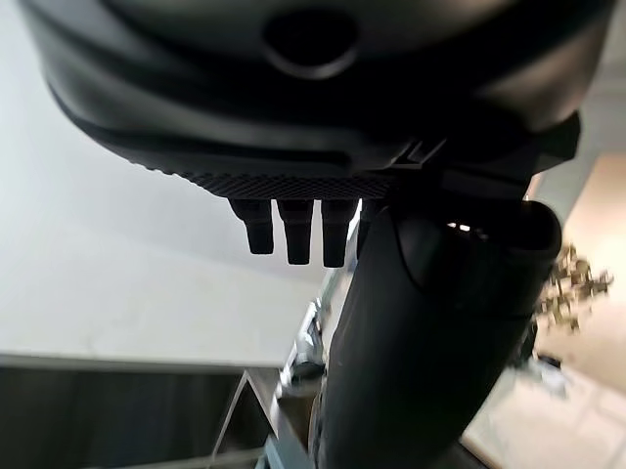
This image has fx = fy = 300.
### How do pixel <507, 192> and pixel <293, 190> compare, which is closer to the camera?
Pixel <507, 192>.

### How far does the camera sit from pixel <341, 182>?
Around 8.3 cm.

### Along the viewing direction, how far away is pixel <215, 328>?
Around 52.4 cm.

